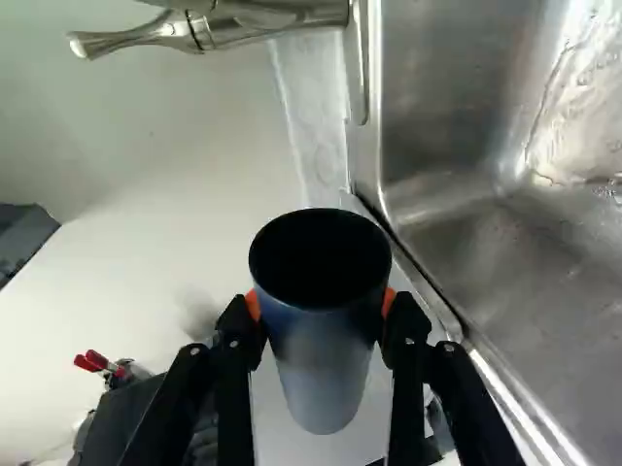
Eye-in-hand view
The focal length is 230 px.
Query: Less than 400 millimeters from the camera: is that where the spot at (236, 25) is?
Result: Yep
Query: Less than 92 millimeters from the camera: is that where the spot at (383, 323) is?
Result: Nope
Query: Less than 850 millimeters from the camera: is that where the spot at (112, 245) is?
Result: Yep
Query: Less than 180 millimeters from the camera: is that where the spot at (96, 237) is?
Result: Nope
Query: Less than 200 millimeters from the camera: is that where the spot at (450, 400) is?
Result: Yep
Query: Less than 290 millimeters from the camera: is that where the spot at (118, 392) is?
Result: Nope
